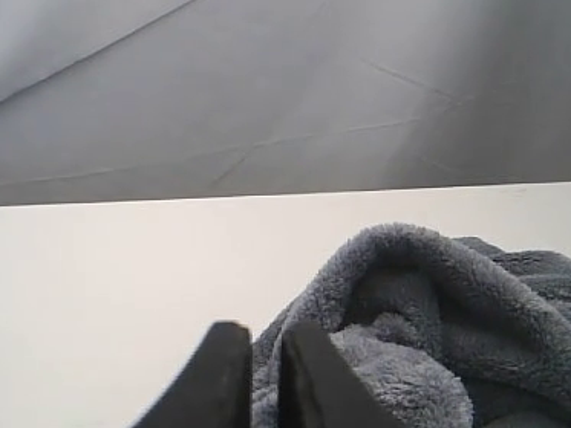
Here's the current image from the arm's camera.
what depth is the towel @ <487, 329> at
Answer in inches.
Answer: 14.5 in
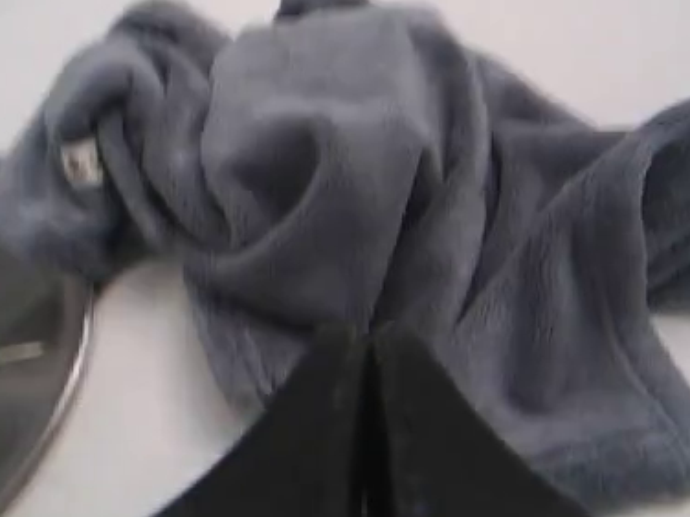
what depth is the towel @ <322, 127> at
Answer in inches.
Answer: 14.4 in
